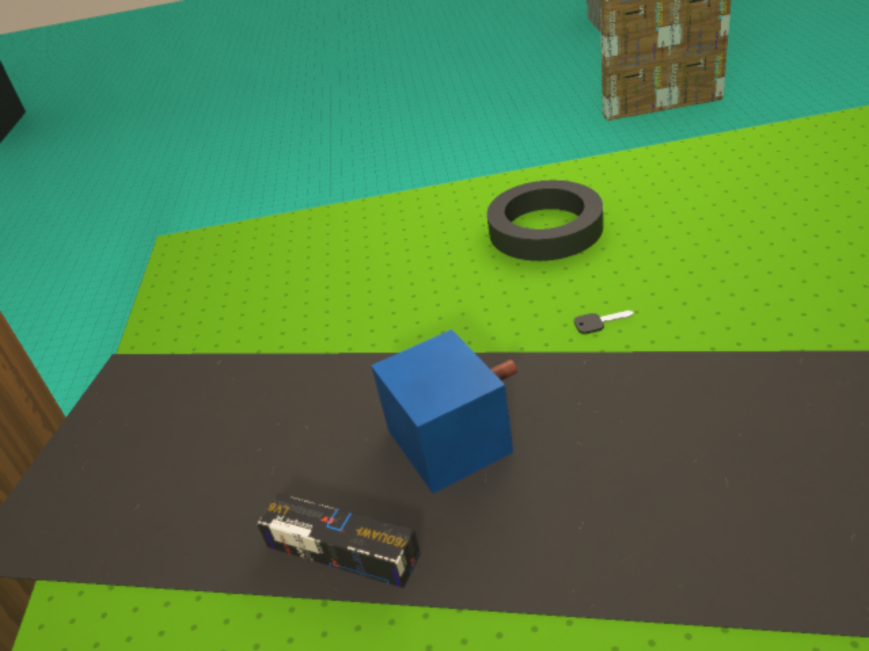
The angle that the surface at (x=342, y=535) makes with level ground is 0 deg.
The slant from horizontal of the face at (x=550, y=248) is 90 deg.
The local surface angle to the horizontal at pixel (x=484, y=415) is 90 deg.
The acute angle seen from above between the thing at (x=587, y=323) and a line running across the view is 10 deg.
